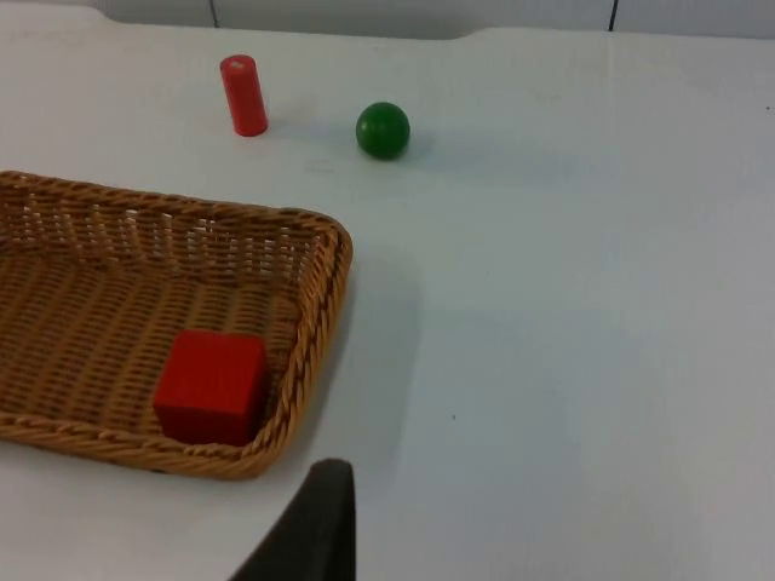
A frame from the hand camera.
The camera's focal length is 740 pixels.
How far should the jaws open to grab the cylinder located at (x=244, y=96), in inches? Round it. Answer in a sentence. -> A gripper closing on the cylinder located at (x=244, y=96) needs an opening of about 1 in.
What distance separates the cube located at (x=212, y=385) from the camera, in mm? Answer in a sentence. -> The distance between the lens and the cube located at (x=212, y=385) is 388 mm.
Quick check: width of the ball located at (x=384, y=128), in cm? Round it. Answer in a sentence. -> The ball located at (x=384, y=128) is approximately 4 cm in width.
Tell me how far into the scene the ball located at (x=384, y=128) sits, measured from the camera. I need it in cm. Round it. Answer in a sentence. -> The ball located at (x=384, y=128) has a depth from the camera of 58 cm.
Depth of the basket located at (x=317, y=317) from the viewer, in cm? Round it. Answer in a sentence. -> The range from the camera to the basket located at (x=317, y=317) is 43 cm.
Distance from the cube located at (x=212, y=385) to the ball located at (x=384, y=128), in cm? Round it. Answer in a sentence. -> A string stretched from the ball located at (x=384, y=128) to the cube located at (x=212, y=385) would measure 28 cm.
